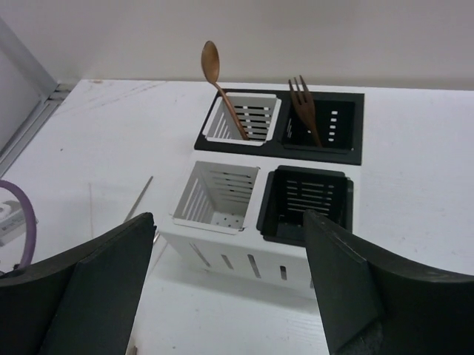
Input: For alignment with the brown fork, would you move the gripper left or right?
Output: My answer: right.
Input: Q: how far are the fingertips from the copper spoon at (209, 55)?
Output: Roughly 28.1 centimeters.
